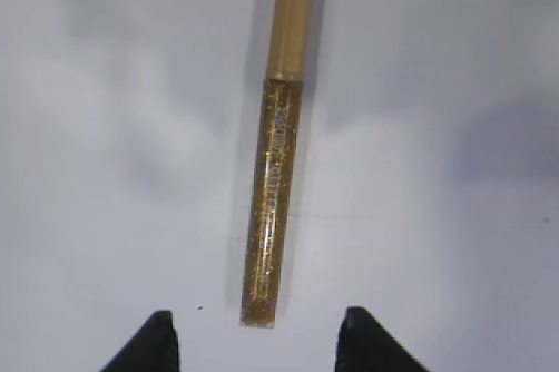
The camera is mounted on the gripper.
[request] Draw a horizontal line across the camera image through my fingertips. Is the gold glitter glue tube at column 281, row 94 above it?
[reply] yes
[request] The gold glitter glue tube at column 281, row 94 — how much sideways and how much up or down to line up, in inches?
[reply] right by 0.4 inches, then up by 1.2 inches
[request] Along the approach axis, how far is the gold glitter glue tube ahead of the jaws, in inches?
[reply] 3.4 inches
